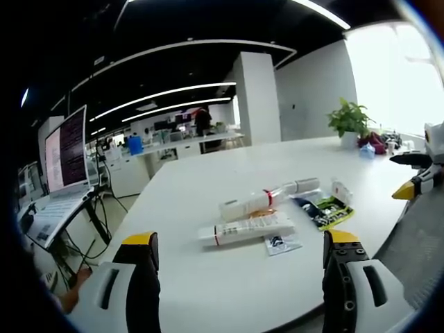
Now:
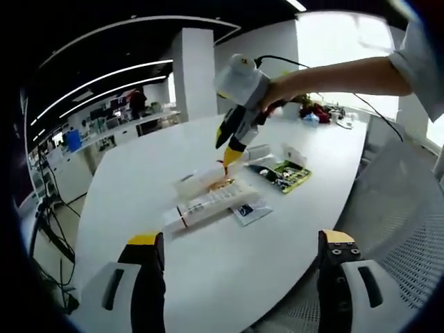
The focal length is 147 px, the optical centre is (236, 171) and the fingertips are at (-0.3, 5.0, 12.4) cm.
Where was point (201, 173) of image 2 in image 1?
[246, 199]
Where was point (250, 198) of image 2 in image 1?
[284, 231]
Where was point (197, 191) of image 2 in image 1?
[238, 215]
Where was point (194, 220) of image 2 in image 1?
[226, 241]
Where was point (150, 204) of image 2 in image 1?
[194, 218]
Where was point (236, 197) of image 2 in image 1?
[270, 227]
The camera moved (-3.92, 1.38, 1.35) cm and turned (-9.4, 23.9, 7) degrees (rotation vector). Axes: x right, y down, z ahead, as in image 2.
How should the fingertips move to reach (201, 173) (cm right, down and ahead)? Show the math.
Match in image 1: (246, 199)
Lens distortion: small
Corrected for the turn = (246, 199) rotated by (9.4, -23.9, -7) degrees = (185, 178)
Disparity in x = 185 − 201 = -16 px
Pixels from centre = 185 − 236 = -51 px
Depth = (focal length × move right − pixels from centre × move ahead) / disparity = (147 × (-3.92) − (-51) × 1.35) / (-16) = (-576.24 − (-68.85)) / (-16) = -507.39 / (-16) = 31.7 cm
Right of the camera ≈ -7.8 cm
Down from the camera ≈ 0.4 cm
From the fingertips = (right, down, depth) − fingertips = (-7.8, 0.4, 31.7) − (-0.3, 5.0, 12.4) = (-7.5, -4.6, 19.3) cm
Would closing now pinch that exact spot? no
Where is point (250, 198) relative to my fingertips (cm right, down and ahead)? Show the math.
Match in image 1: (284, 231)
Lens distortion: too large to triangulate
Estimated depth ≈ 28.4 cm
Right of the camera ≈ 2.7 cm
Down from the camera ≈ 5.4 cm
From the fingertips = (right, down, depth) − fingertips = (2.7, 5.4, 28.4) − (-0.3, 5.0, 12.4) = (3.0, 0.4, 16.0) cm
Would closing now pinch that exact spot? no
